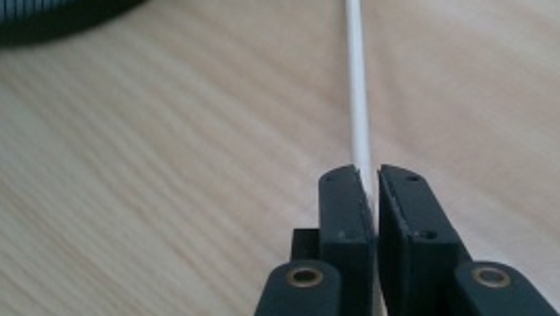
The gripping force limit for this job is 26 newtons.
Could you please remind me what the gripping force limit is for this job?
The gripping force limit for this job is 26 newtons.

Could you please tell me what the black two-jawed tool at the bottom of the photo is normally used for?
It is normally used for gripping and holding objects.

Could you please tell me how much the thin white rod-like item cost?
I'm sorry, but I can't tell its price from the photo.

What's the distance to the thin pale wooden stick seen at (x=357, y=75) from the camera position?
6.7 inches

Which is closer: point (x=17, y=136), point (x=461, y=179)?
point (x=461, y=179)

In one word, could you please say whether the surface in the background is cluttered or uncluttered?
Uncluttered

